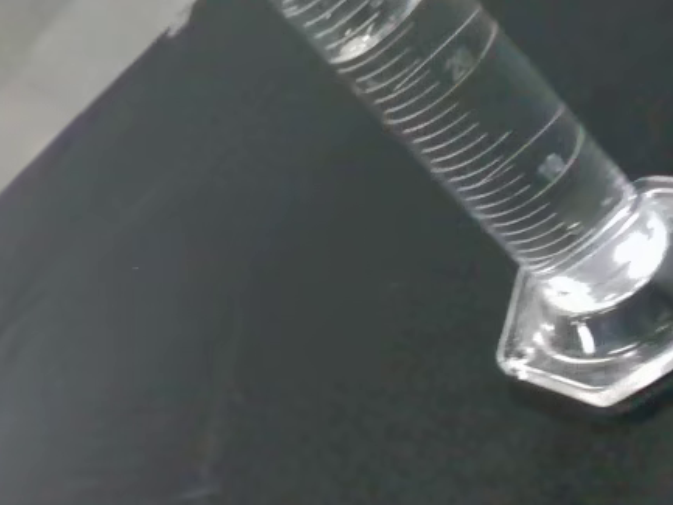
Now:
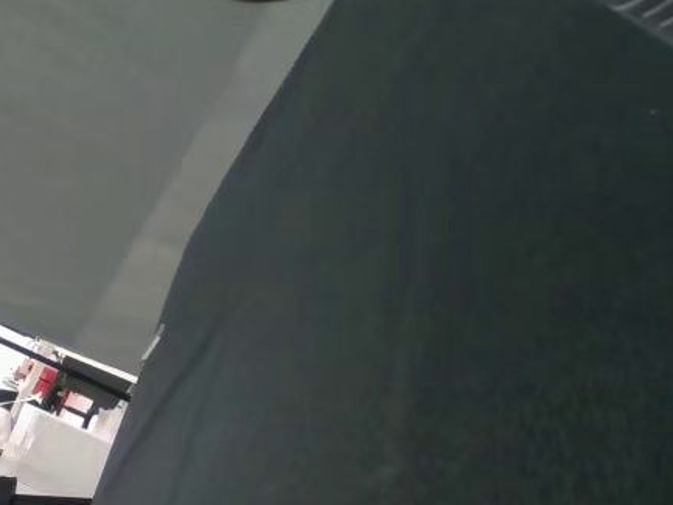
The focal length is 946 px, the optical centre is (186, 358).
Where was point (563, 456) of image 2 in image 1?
[361, 504]
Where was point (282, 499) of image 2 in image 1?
[85, 500]
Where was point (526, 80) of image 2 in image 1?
[350, 188]
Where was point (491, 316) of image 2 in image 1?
[306, 380]
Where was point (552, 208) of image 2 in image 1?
[366, 305]
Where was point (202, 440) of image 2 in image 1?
out of view
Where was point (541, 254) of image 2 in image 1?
[354, 340]
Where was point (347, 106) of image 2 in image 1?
[169, 147]
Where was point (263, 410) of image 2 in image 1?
[64, 414]
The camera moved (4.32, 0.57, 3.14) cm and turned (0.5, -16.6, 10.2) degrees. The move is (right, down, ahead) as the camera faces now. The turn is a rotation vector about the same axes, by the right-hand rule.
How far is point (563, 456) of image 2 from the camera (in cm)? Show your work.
Same point in image 1: (361, 504)
Lens distortion: small
Without the rotation = (361, 504) rotated by (-0.5, 16.6, -10.2) degrees = (697, 466)
Parallax in x = 697 - 563 = 134 px
Pixels from centre = 697 - 186 = 511 px
Depth = (focal length × move right - pixels from centre × move ahead) / parallax = (946 × 4.32 - 511 × 3.14) / 134 = (4086.72 - 1604.54) / 134 = 2482.18 / 134 = 18.5 cm
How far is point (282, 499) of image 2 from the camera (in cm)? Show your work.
Same point in image 1: (85, 500)
Lens distortion: small
Without the rotation = (85, 500) rotated by (-0.5, 16.6, -10.2) degrees = (388, 502)
Parallax in x = 388 - 282 = 106 px
Pixels from centre = 388 - 186 = 202 px
Depth = (focal length × move right - pixels from centre × move ahead) / parallax = (946 × 4.32 - 202 × 3.14) / 106 = (4086.72 - 634.28) / 106 = 3452.44 / 106 = 32.6 cm
